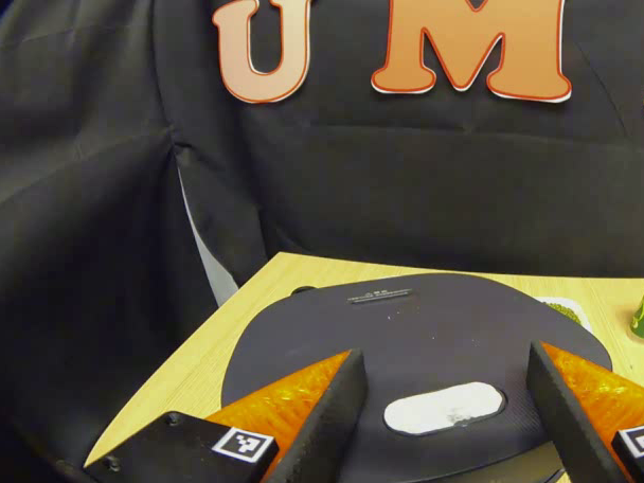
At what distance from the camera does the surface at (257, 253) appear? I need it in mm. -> 1108
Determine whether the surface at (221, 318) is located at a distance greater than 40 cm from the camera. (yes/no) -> Yes
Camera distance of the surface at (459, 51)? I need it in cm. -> 46.8
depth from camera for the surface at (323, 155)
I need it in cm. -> 72.4
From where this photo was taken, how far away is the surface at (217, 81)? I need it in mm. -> 819
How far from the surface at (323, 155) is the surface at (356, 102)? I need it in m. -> 0.154
